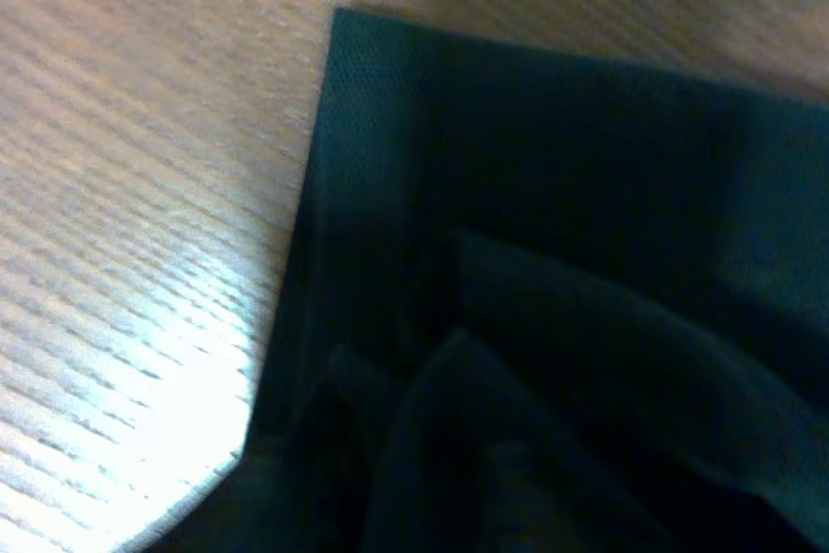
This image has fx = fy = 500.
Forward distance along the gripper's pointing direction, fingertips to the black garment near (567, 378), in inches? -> Estimated 0.7 in.
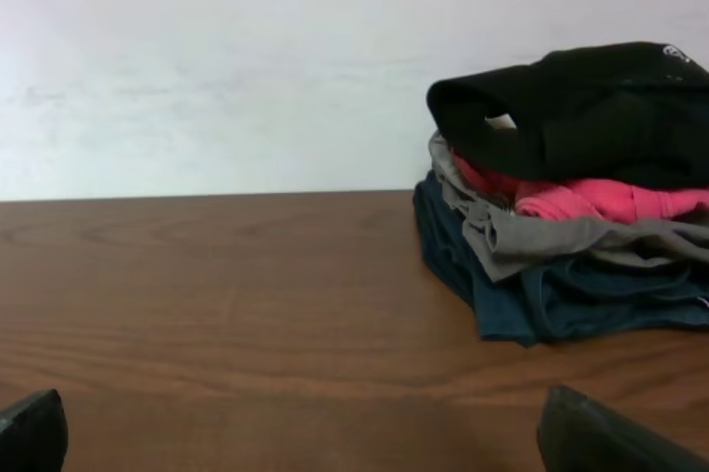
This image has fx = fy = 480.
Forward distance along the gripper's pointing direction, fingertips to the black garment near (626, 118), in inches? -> Estimated 10.5 in.
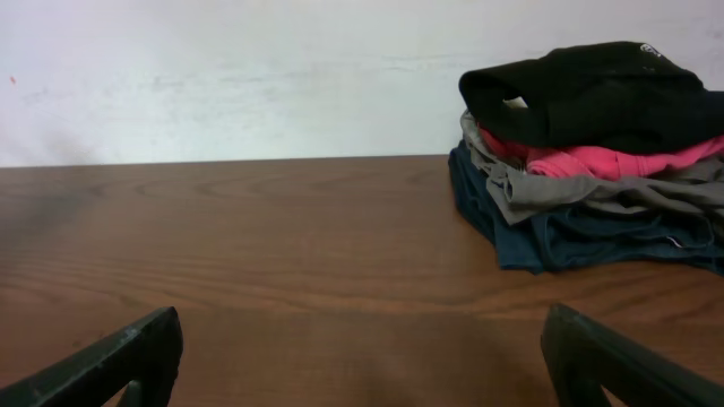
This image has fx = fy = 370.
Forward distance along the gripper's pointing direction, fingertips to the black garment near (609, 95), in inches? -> Estimated 10.7 in.
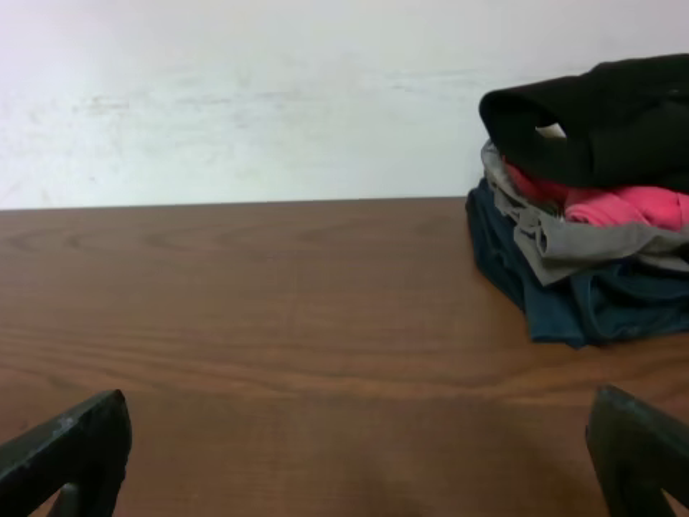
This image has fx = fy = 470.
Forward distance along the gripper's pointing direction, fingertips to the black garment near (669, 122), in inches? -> Estimated 10.7 in.
